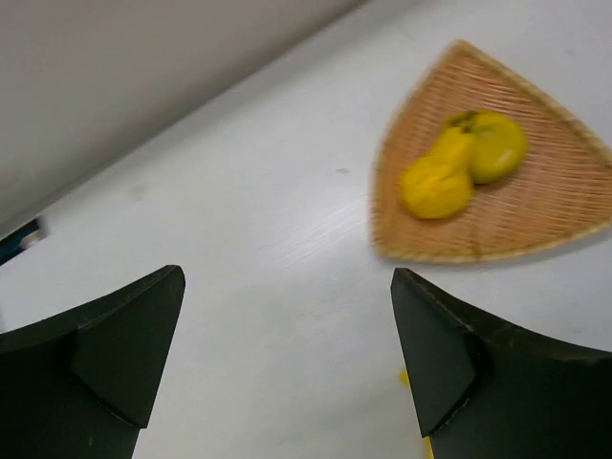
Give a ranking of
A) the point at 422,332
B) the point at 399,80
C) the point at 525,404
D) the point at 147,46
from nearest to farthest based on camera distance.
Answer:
the point at 525,404 → the point at 422,332 → the point at 147,46 → the point at 399,80

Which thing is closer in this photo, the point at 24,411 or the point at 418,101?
the point at 24,411

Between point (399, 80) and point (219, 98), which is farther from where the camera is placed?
point (219, 98)

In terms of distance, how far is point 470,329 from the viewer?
8.4cm

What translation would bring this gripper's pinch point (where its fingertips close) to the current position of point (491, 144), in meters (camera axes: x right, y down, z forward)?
(0.173, -0.093, 0.174)

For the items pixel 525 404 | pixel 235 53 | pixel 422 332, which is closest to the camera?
pixel 525 404

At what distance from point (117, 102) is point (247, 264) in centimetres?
23.6

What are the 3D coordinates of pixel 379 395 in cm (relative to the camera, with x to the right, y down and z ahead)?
(8.2, 16.5, 37.9)

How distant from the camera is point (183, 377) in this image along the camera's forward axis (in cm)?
43.0

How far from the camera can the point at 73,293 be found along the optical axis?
0.48 meters

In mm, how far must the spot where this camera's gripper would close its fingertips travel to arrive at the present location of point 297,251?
264

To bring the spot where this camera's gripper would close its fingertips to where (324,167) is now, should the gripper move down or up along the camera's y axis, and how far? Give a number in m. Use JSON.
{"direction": "up", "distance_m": 0.089}

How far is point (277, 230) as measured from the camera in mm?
421

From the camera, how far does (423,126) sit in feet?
1.25

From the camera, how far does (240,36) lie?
41.7 centimetres

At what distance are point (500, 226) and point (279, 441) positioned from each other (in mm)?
313

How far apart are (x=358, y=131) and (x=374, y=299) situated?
7.17 inches

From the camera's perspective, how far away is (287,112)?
17.00 inches

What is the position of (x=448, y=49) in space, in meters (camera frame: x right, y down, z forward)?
(0.146, -0.179, 0.362)

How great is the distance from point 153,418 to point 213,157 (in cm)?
31.4

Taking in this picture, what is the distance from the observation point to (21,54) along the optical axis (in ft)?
1.08

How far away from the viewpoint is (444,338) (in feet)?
0.31

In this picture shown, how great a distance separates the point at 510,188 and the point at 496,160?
47mm

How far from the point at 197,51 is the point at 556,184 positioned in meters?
0.38

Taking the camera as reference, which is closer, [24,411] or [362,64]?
[24,411]

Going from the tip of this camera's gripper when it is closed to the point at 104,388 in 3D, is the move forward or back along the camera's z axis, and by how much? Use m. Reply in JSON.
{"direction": "back", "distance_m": 0.057}

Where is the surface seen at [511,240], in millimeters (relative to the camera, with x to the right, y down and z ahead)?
(192, 7, 337)
